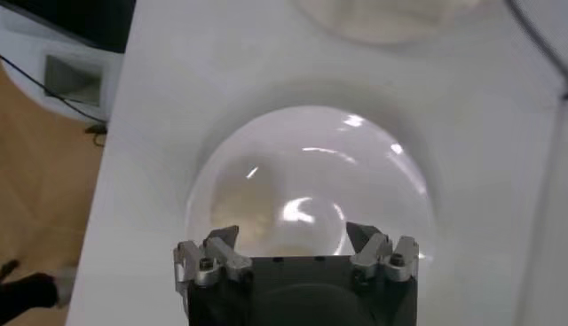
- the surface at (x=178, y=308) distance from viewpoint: 14.8 inches
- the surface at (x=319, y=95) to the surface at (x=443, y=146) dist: 7.3 inches
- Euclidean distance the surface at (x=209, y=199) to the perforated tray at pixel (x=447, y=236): no perforated tray in this image
